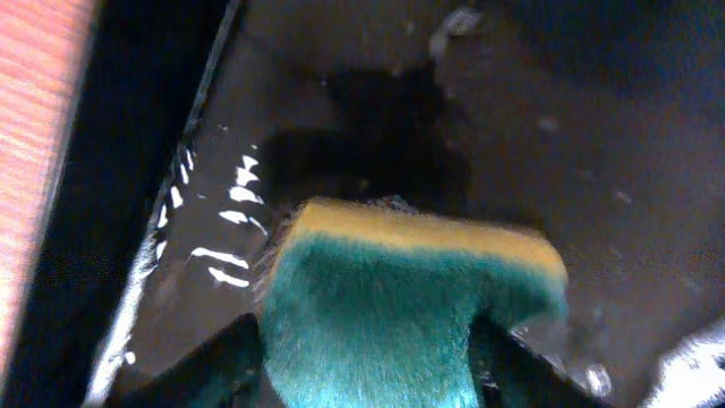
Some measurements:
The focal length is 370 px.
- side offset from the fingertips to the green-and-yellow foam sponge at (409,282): right: 1.1 cm
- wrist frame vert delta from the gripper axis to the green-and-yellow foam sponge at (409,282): up: 2.0 cm
